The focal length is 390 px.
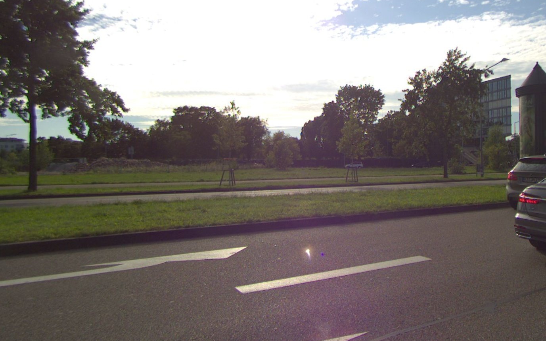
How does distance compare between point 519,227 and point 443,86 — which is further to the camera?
point 443,86

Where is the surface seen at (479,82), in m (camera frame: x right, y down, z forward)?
(17.14, -6.97, 30.88)

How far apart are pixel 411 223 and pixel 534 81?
11975 millimetres

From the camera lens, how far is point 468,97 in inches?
1239

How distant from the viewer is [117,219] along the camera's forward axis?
295 inches

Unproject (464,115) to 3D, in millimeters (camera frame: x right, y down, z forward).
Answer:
(17241, -4715, 33763)

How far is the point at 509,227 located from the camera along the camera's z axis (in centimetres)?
529

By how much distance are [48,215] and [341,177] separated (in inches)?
985

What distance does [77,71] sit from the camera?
17.8 m

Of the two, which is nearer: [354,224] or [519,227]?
[519,227]

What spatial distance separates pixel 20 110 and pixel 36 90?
1.76m

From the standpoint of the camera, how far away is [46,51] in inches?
700

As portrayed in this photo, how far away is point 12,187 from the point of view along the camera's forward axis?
841 inches

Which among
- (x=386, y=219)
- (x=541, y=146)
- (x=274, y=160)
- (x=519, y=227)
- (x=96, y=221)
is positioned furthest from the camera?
(x=274, y=160)

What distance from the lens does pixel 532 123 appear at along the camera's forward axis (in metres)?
16.0

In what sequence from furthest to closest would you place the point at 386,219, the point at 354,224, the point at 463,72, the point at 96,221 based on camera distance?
the point at 463,72 > the point at 386,219 > the point at 354,224 > the point at 96,221

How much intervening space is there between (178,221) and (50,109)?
58.0 feet

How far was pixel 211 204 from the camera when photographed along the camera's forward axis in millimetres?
9745

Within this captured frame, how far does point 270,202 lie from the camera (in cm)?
994

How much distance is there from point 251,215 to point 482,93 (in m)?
29.7

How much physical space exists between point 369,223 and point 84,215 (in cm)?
573

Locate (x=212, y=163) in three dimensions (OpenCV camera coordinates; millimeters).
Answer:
(-10641, -1180, 70544)

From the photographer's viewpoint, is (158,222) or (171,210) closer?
(158,222)
